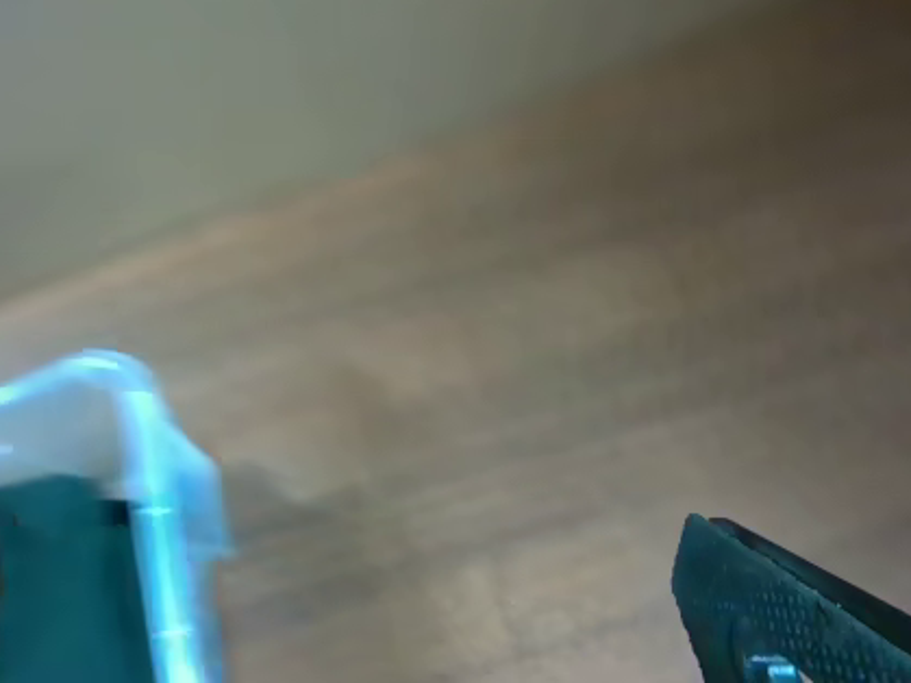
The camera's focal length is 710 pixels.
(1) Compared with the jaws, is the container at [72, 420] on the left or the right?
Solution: Left
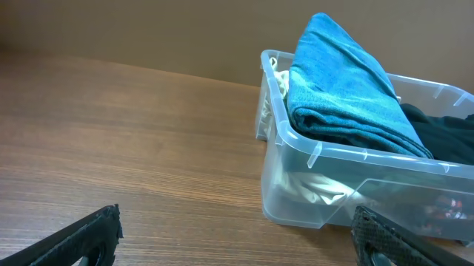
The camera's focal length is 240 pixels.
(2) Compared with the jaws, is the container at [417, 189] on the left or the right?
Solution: Right
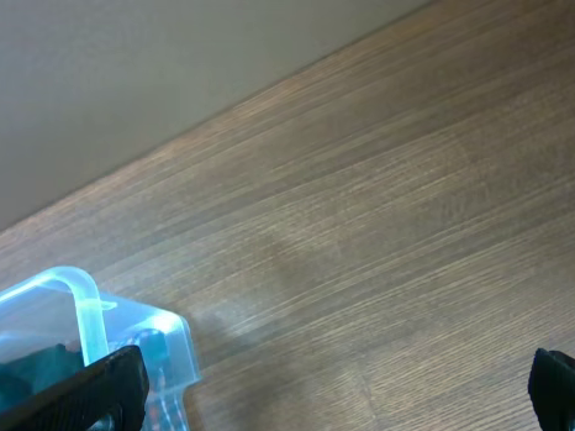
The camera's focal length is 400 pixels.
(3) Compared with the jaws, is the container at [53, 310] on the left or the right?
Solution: Left
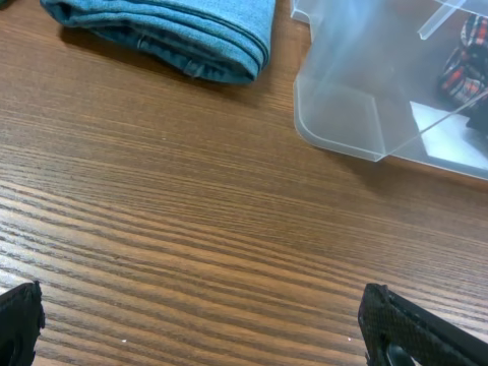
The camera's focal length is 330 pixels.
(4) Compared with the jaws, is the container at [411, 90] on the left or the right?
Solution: Right
